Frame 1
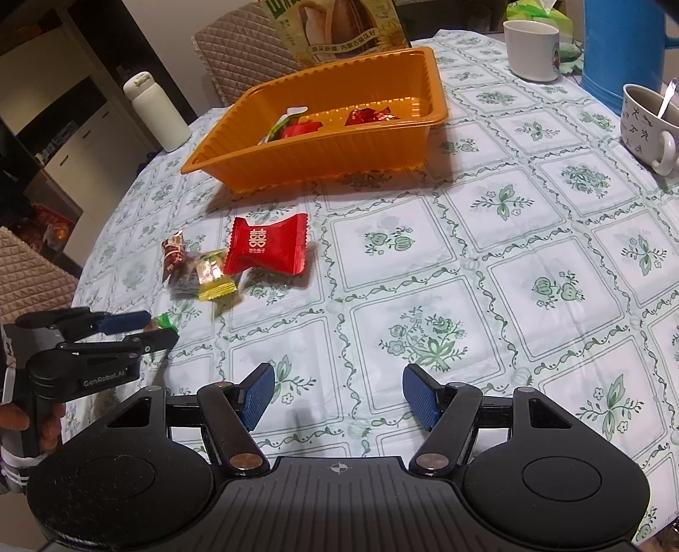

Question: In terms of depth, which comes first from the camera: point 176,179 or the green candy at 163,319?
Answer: green candy at 163,319

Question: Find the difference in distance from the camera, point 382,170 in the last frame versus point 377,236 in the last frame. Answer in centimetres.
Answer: 4.1

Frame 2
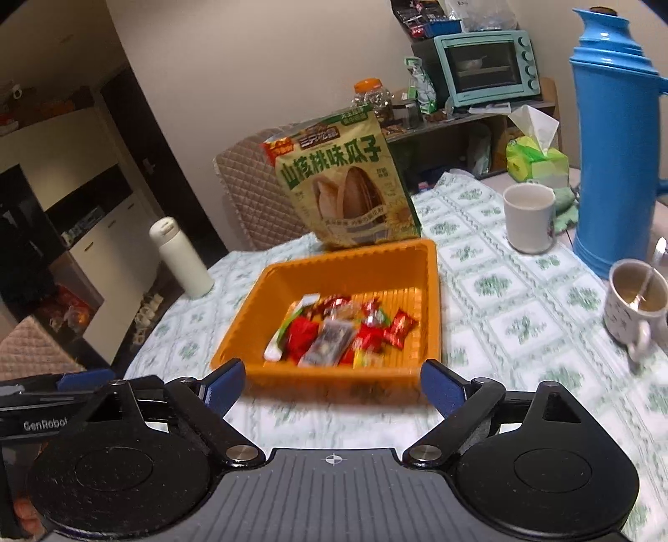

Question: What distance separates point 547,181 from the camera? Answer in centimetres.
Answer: 48.7

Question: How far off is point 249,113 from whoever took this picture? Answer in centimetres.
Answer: 117.3

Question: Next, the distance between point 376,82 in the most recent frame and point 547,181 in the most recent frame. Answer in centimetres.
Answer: 86.3

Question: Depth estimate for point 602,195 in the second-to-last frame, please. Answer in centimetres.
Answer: 19.9

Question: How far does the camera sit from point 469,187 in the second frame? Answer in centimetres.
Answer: 61.3

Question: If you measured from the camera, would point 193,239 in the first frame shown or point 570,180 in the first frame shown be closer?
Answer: point 570,180 in the first frame shown

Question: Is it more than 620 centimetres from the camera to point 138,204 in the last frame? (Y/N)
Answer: N

